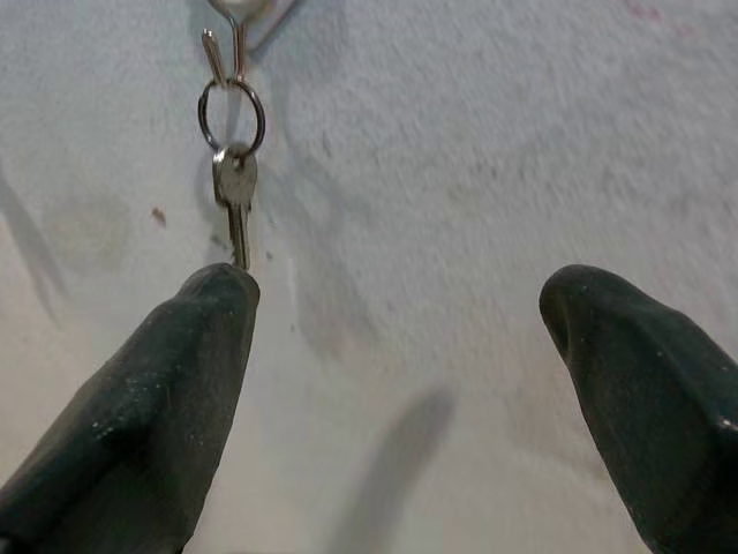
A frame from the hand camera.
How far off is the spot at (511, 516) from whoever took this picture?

17 cm

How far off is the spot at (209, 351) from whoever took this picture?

7 cm

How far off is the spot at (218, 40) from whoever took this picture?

15 cm

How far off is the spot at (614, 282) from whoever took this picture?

9 cm

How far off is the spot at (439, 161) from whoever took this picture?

13 cm

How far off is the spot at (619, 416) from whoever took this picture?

7 cm

